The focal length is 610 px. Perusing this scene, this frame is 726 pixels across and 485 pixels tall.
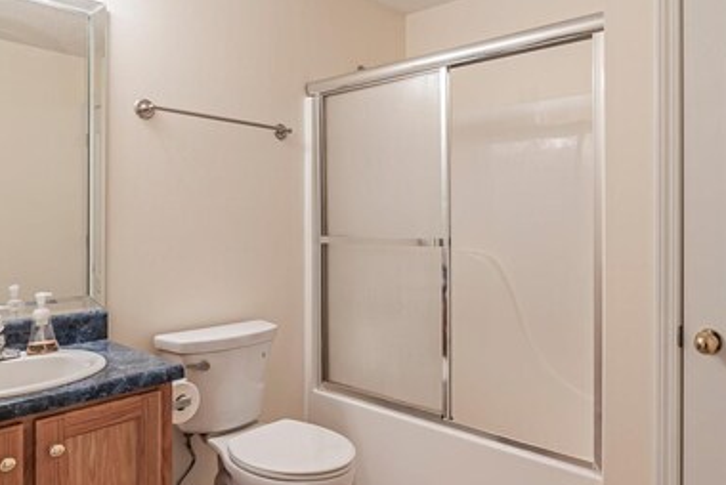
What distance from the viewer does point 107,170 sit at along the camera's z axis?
2209 millimetres

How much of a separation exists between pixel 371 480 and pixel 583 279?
1217 millimetres

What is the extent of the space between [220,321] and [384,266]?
2.32 feet

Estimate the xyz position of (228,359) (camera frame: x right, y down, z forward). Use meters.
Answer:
(-0.48, 0.43, 2.32)

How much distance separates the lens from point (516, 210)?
7.88 feet

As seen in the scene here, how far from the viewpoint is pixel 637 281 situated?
161 centimetres

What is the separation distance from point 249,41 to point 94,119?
0.76 m

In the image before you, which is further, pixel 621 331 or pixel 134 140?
pixel 134 140

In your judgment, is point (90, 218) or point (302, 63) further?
point (302, 63)

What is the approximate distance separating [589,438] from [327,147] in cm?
165

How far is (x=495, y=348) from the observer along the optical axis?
2.52m

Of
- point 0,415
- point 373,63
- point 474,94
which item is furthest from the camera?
point 373,63

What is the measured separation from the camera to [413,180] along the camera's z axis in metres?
2.51

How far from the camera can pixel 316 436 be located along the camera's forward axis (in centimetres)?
218

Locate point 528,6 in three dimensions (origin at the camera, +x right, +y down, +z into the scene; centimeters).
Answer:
(82, -116, 288)

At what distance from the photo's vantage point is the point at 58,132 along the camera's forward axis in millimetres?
2114

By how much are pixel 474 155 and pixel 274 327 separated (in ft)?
3.57

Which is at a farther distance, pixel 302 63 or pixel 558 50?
pixel 302 63

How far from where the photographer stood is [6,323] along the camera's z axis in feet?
6.44

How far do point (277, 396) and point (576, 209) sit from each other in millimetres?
1525

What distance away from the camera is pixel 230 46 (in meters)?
2.54

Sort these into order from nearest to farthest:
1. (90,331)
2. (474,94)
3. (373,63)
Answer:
(90,331) < (474,94) < (373,63)

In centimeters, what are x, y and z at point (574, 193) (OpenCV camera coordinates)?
(82, -19, 228)
